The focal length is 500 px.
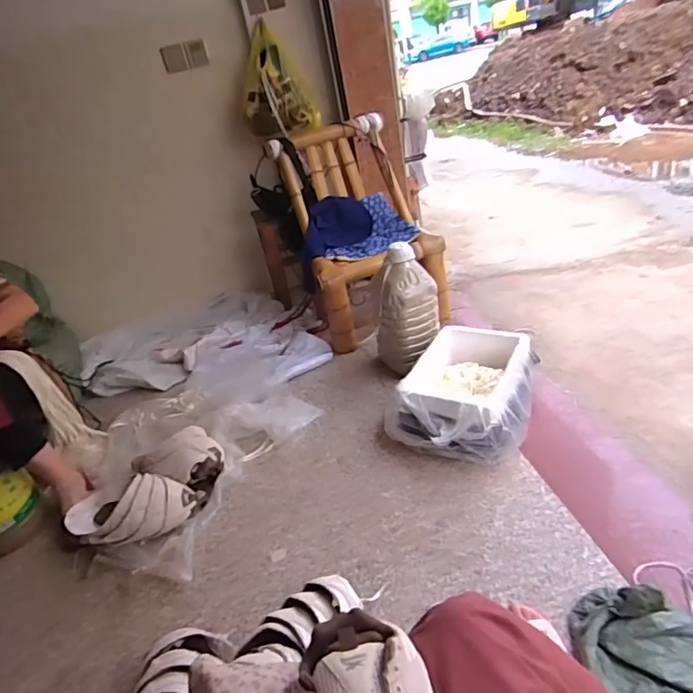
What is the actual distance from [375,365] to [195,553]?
80.1 centimetres

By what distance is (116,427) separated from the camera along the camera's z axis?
150.3 cm

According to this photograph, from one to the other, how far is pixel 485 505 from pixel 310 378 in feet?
2.41

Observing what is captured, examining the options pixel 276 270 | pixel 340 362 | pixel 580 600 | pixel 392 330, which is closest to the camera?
pixel 580 600

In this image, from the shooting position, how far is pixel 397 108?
2090 millimetres

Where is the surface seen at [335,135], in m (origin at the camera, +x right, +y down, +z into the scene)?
(-0.041, -0.771, 1.815)

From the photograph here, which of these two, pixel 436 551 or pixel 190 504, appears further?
pixel 190 504

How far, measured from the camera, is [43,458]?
4.037 ft

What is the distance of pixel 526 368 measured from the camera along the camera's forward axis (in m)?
1.30

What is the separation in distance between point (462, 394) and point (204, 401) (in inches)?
32.35

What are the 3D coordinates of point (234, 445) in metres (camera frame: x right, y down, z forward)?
(-0.314, 0.279, 1.401)

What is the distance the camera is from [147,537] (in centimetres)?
116.0

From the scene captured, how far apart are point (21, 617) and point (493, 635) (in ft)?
3.54

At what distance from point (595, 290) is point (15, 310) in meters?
1.91

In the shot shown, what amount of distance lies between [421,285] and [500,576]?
80.3 cm

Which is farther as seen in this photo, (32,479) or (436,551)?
(32,479)

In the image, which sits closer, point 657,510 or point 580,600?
point 580,600

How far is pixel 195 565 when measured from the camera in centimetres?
108.9

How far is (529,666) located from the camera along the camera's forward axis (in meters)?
0.46

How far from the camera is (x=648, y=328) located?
1.69 m

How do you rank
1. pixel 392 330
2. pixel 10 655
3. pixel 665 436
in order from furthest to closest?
pixel 392 330
pixel 665 436
pixel 10 655

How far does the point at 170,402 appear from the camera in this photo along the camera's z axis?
62.24 inches

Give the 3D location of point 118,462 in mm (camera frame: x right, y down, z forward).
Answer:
(-609, 310, 1328)
